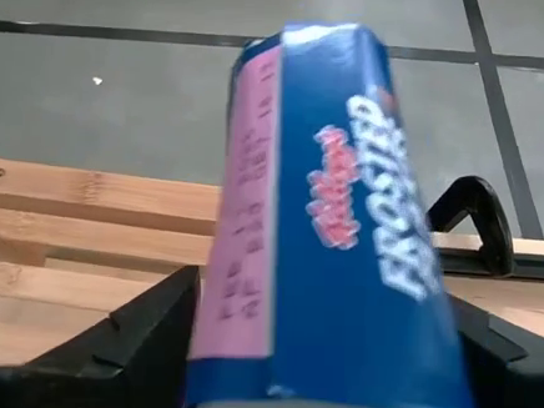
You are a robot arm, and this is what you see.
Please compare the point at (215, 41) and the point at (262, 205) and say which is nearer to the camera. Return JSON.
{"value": "point at (262, 205)"}

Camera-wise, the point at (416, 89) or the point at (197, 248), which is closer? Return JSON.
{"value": "point at (197, 248)"}

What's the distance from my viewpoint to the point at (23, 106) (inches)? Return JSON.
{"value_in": 56.1}

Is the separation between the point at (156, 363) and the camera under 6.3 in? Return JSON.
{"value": true}

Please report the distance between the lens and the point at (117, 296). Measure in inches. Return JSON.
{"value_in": 6.8}

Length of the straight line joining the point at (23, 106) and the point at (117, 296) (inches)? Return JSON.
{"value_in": 61.4}

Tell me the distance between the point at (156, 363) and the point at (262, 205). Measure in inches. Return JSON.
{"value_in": 1.3}

